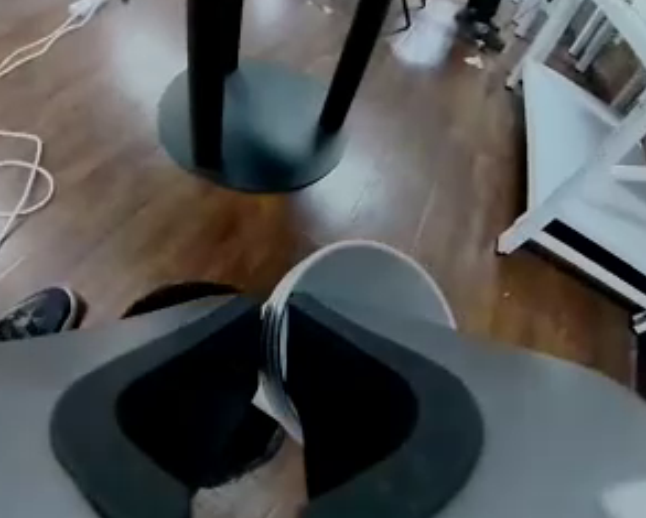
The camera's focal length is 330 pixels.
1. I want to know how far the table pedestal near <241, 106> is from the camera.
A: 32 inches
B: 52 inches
A
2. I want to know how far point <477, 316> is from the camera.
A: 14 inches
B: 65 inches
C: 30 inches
C
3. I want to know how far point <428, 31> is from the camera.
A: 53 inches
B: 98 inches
A
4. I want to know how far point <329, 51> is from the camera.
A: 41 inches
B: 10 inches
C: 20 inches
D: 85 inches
A
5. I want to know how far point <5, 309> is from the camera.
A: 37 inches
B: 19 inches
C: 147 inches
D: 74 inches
B
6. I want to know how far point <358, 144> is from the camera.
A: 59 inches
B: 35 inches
B
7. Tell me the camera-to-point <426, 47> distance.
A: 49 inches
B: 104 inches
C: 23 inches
A
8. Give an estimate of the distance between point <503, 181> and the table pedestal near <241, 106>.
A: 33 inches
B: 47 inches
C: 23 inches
A
